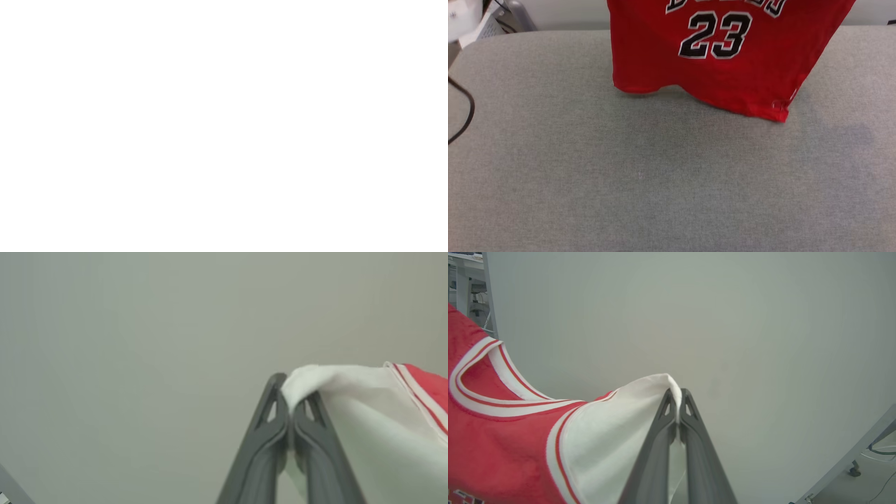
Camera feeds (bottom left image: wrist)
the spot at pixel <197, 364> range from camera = 45.6 centimeters
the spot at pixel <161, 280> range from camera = 44.5 centimeters
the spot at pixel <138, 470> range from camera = 51.0 centimeters
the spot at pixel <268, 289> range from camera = 43.0 centimeters
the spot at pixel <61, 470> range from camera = 52.2 centimeters
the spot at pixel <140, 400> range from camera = 47.8 centimeters
